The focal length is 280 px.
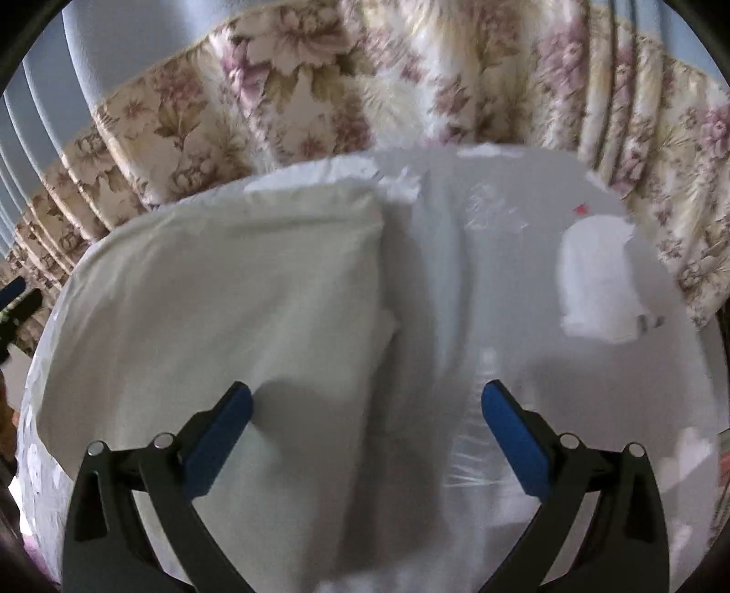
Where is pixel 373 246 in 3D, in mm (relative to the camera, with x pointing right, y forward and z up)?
(6, 188, 36)

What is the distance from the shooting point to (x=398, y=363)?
152 mm

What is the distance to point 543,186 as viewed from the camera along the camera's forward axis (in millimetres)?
224

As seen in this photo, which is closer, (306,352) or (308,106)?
(306,352)

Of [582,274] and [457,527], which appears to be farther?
[582,274]

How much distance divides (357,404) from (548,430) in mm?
84

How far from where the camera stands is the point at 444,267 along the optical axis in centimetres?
18.5

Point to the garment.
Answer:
(219, 292)

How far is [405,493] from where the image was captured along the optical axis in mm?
111

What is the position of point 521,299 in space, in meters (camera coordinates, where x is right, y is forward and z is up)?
(0.100, 0.160, 0.001)

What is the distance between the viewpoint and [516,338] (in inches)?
5.78

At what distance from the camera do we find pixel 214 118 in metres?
0.366

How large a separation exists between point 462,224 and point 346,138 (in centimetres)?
31.5

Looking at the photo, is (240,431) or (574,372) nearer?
(240,431)

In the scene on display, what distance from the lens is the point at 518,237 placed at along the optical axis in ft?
0.624

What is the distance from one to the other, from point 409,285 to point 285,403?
107mm

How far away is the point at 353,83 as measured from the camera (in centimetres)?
33.7

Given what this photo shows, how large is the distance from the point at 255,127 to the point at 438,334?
1.274 feet
